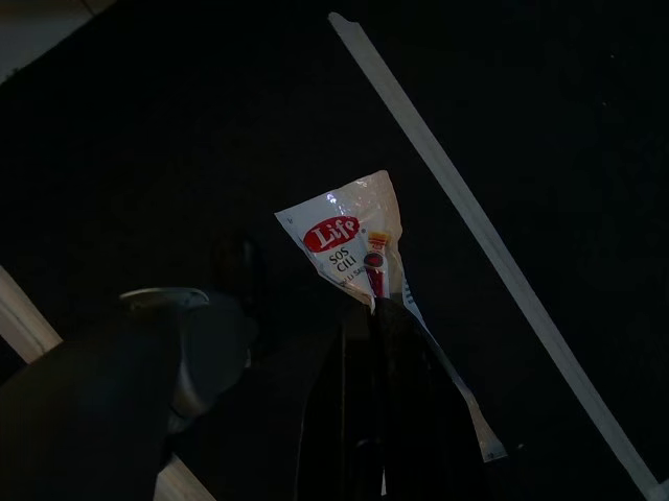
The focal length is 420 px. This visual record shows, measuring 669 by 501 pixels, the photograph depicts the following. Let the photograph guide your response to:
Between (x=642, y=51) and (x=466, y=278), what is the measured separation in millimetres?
417

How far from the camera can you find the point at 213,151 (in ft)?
2.079

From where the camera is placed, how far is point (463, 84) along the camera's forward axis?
0.628m

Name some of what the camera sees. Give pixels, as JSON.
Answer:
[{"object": "small white sauce sachet", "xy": [353, 237]}]

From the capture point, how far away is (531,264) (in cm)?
66.1

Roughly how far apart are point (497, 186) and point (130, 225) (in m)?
0.565

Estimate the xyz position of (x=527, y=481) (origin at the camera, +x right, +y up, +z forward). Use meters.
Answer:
(0.316, -0.388, 0.693)

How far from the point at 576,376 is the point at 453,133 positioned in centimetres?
43.6

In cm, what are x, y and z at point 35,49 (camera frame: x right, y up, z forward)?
(-43.1, 28.3, 60.8)

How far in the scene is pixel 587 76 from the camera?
0.621m

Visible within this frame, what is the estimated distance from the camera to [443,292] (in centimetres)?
66.9

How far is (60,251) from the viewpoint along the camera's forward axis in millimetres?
649

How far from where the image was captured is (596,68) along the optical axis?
0.619 metres

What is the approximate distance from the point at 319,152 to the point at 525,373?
481 millimetres

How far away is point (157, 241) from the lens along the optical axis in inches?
25.74
